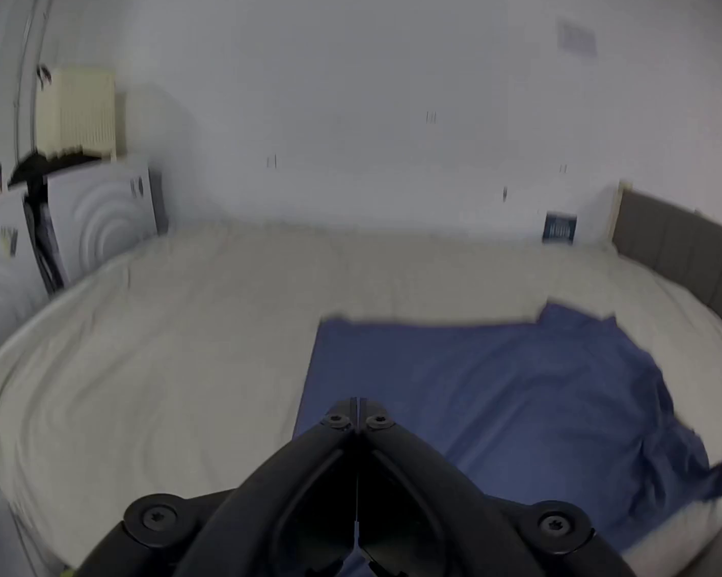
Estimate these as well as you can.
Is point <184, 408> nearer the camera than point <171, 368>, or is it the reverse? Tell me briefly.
Depth-wise, of point <184, 408> and point <171, 368>, the nearer is point <184, 408>.
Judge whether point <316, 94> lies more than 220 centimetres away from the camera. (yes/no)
no
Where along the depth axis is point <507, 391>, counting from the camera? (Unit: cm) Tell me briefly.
The z-distance from the camera to point <507, 391> is 37.4 centimetres.
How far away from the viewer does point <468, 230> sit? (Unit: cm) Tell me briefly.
From where the picture was taken, point <468, 230> is about 115.4 centimetres away.
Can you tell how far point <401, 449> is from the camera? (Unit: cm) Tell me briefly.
Measured from the camera, point <401, 449> is 7.5 centimetres away.
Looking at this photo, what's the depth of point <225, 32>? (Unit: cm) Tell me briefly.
From where the picture was taken, point <225, 32> is about 82.1 centimetres away.
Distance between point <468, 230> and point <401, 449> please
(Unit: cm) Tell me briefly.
Point <468, 230> and point <401, 449> sit about 120.2 centimetres from each other.
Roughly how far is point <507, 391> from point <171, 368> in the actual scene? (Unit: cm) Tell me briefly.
distance from point <507, 391> to point <171, 368> is roughly 50.7 centimetres
